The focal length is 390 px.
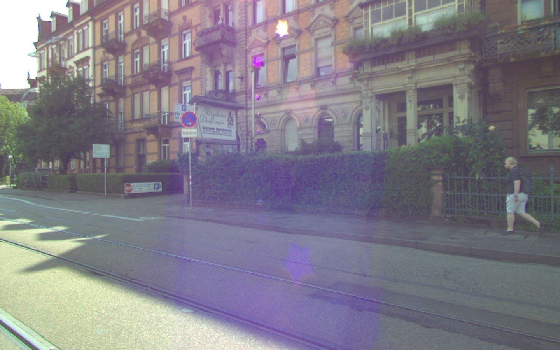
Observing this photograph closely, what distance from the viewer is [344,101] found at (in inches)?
745

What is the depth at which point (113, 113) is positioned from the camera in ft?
106

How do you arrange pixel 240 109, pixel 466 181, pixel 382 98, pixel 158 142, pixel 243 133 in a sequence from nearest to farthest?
pixel 466 181 < pixel 382 98 < pixel 240 109 < pixel 243 133 < pixel 158 142

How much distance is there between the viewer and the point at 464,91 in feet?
45.4

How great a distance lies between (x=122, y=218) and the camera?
13187mm

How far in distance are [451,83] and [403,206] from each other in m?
5.74

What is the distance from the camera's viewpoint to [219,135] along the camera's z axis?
59.6 feet

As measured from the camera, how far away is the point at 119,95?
101 feet

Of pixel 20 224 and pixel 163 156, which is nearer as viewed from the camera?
pixel 20 224

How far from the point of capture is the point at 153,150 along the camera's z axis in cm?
2869

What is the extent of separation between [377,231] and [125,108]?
89.4 feet

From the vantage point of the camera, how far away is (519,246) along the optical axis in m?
7.74

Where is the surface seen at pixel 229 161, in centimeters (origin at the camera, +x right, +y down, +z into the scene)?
(-199, -52, 1512)

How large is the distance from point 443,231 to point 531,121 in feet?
27.6

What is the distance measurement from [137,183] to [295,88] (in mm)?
10239

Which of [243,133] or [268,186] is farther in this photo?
[243,133]

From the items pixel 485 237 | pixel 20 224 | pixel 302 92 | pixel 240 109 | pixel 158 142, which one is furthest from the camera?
pixel 158 142

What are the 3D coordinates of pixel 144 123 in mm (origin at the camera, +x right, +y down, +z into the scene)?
(-10516, -3864, 29440)

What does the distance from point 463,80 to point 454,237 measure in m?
7.22

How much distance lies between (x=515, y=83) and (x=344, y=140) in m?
7.11

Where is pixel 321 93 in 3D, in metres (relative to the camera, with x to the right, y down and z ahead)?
(2.05, -4.01, 19.65)

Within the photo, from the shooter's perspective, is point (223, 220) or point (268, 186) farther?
point (268, 186)

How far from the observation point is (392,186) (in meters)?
11.2
